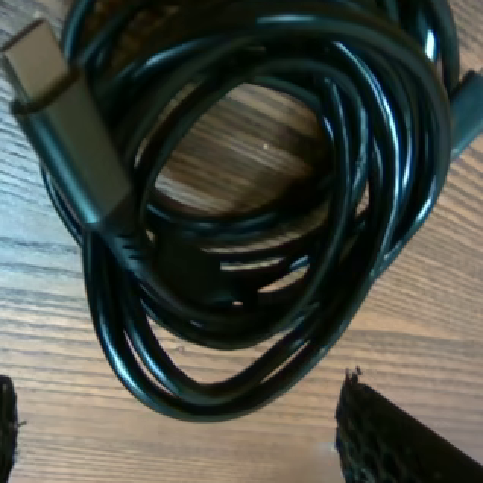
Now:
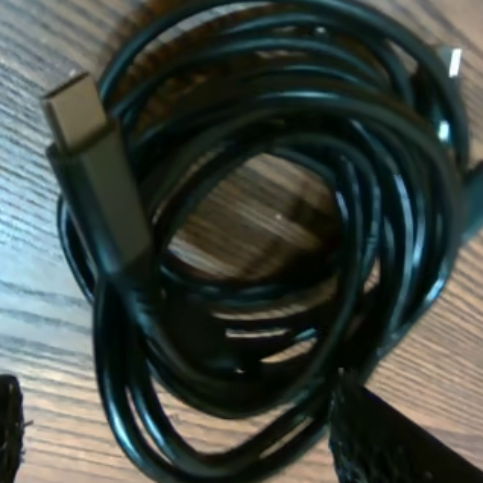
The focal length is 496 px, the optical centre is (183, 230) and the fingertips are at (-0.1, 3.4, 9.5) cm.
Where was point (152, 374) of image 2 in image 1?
[148, 314]
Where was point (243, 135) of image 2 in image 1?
[220, 68]
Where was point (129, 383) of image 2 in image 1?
[126, 326]
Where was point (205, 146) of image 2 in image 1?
[181, 82]
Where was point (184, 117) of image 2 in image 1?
[156, 54]
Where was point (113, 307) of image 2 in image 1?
[101, 255]
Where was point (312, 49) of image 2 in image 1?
out of view
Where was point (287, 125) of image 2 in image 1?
[268, 51]
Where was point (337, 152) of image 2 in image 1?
[321, 76]
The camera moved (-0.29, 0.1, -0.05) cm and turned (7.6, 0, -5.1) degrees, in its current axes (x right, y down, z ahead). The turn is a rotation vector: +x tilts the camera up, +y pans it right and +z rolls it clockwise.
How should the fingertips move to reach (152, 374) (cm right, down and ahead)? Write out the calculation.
Same point in image 1: (148, 314)
Lens distortion: small
Without the rotation = (148, 314) rotated by (-7.6, 0, 5.1) degrees = (136, 380)
Disparity in x = 136 - 152 = -16 px
Pixels from centre = 136 - 183 = -47 px
Depth = (focal length × move right - pixels from centre × move ahead) / disparity = (496 × (-0.29) - (-47) × (-0.05)) / (-16) = (-143.84 - 2.35) / (-16) = -146.19 / (-16) = 9.1 cm
Right of the camera = (x - centre x) × depth / focal length = (152 - 183) × 9.1 / 496 = -0.6 cm
Down from the camera = (y - centre y) × depth / focal length = (374 - 230) × 9.1 / 496 = 2.6 cm
Offset = (right, down, depth) - fingertips = (-0.6, 2.6, 9.1) - (-0.1, 3.4, 9.5) = (-0.5, -0.8, -0.4) cm
Would the fingertips close on that exact spot? yes
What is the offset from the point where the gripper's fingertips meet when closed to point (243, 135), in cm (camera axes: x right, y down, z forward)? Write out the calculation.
Same point in image 1: (220, 68)
Lens distortion: small
Without the rotation = (220, 68) rotated by (-7.6, 0, 5.1) degrees = (230, 142)
Disparity in x = 230 - 243 = -13 px
Pixels from centre = 230 - 183 = 47 px
Depth = (focal length × move right - pixels from centre × move ahead) / disparity = (496 × (-0.29) - 47 × (-0.05)) / (-13) = (-143.84 - (-2.35)) / (-13) = -141.49 / (-13) = 10.9 cm
Right of the camera = (x - centre x) × depth / focal length = (243 - 183) × 10.9 / 496 = 1.3 cm
Down from the camera = (y - centre y) × depth / focal length = (135 - 230) × 10.9 / 496 = -2.1 cm
Offset = (right, down, depth) - fingertips = (1.3, -2.1, 10.9) - (-0.1, 3.4, 9.5) = (1.4, -5.5, 1.4) cm
Would the fingertips close on that exact spot? no
